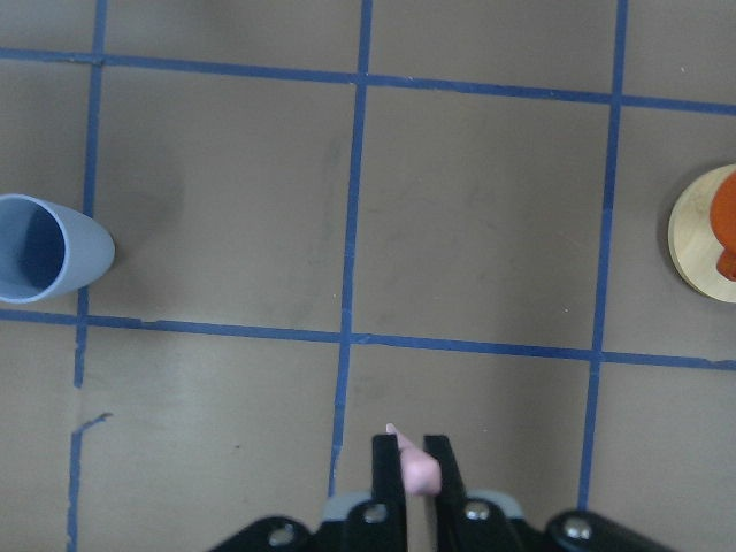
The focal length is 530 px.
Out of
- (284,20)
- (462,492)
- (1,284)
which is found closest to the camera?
(462,492)

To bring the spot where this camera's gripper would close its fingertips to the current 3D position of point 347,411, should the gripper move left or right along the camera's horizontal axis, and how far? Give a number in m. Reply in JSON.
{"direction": "left", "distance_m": 0.033}

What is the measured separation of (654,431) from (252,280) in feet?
1.345

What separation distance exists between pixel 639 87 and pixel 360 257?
0.304m

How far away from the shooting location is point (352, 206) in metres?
0.498

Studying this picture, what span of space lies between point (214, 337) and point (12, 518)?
26.3 cm

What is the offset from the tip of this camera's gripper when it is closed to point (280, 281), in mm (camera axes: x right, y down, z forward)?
(-96, -53, 340)

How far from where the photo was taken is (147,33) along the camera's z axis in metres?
0.489

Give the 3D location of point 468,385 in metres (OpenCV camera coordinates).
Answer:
(0.093, 0.104, 0.507)

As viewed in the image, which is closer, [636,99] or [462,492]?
[462,492]

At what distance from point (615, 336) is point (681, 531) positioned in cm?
20.4

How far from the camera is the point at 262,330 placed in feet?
1.647

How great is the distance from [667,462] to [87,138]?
0.627 m

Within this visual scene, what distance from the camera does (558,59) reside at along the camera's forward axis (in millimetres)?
494

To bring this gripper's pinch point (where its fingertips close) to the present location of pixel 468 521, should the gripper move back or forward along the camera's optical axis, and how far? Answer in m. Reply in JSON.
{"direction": "back", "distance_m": 0.051}

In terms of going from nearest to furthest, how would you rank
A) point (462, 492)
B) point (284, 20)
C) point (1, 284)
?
point (462, 492), point (1, 284), point (284, 20)

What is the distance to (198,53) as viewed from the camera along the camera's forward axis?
0.490m

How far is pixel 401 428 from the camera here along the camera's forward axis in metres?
0.508

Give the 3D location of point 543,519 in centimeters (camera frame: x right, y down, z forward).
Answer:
(16.6, 23.4, 51.4)

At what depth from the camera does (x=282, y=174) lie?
0.496 metres

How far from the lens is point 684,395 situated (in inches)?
20.09

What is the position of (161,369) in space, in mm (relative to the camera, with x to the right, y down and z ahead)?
(-196, 88, 503)

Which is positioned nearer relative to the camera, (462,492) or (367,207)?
(462,492)

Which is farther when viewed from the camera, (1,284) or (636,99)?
(636,99)

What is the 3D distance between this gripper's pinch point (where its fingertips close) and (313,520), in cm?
39.8

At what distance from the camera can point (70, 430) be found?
1.654 ft

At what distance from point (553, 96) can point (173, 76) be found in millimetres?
351
